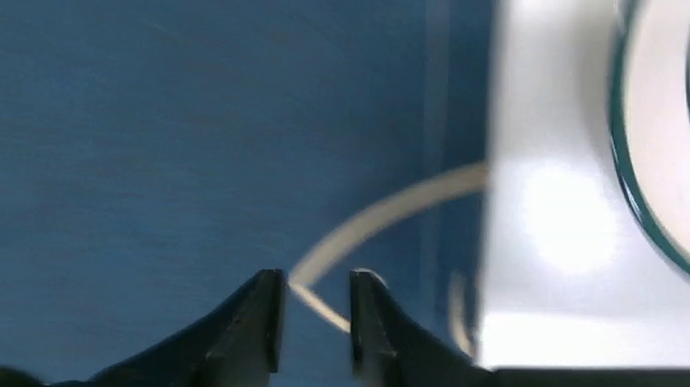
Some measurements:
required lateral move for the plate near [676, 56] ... Right
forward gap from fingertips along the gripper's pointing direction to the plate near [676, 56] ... 0.050 m
